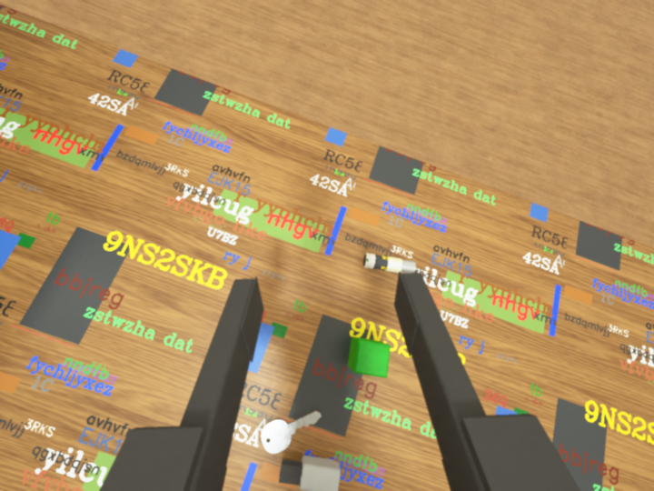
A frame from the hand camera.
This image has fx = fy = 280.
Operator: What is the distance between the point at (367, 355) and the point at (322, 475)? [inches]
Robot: about 4.0 inches
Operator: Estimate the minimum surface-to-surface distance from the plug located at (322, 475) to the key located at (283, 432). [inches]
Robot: about 0.2 inches
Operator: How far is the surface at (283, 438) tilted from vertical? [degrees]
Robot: about 90°
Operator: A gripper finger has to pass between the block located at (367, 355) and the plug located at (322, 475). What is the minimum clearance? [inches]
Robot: about 3.0 inches
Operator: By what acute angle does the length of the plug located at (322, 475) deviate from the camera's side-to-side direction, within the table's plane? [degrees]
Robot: about 10°
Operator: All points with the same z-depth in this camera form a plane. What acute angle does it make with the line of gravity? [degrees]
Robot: about 76°
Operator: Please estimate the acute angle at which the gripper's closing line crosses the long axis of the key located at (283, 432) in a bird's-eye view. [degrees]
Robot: about 20°
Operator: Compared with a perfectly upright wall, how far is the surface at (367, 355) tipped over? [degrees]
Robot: about 90°
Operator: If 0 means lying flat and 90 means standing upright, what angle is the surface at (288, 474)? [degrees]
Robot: about 0°
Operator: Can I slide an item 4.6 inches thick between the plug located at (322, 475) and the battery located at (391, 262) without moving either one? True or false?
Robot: true
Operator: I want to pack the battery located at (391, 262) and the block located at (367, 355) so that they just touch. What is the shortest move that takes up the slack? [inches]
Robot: about 2.6 inches
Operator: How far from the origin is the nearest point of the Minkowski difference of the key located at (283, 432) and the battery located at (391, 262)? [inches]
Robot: about 5.4 inches
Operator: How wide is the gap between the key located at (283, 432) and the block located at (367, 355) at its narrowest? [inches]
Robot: about 1.8 inches
